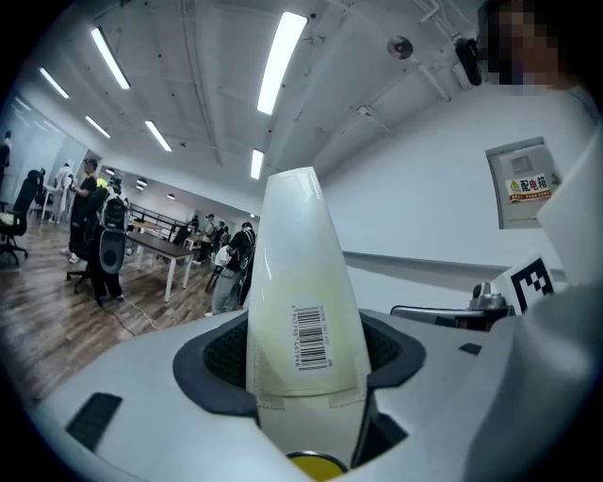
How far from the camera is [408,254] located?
3.005ft

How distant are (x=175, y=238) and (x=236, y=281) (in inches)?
103.53

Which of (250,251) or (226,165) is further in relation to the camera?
(226,165)

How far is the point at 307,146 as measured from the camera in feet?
8.238

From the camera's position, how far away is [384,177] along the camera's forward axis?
1352 millimetres

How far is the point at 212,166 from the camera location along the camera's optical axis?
152.68 inches

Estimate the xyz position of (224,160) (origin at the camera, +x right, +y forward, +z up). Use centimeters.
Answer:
(-237.1, 373.6, 244.0)

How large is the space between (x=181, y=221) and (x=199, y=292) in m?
4.517

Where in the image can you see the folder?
(300,253)

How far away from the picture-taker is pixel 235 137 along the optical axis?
272.4 cm

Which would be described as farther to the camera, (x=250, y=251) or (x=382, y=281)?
(x=250, y=251)

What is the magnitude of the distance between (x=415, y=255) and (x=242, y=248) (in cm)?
185.7

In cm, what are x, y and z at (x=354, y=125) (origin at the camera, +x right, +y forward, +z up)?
(67.8, 148.5, 147.4)

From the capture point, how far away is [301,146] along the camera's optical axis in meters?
2.553

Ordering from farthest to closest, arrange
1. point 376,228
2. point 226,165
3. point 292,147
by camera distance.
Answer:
point 226,165 > point 292,147 > point 376,228

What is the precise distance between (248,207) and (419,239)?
451.3 cm

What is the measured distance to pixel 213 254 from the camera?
9.049ft

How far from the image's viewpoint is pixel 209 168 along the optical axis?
3853mm
